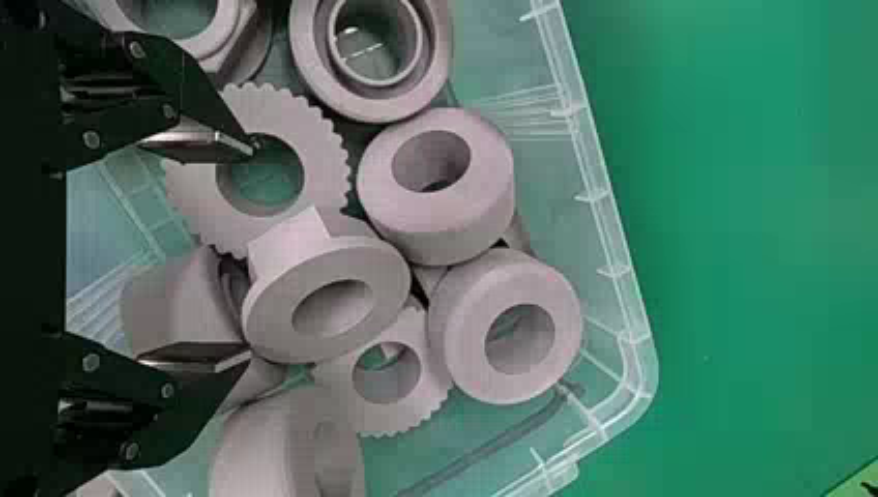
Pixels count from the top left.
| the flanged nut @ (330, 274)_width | 9 centimetres. |
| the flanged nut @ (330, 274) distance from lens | 24 centimetres. |
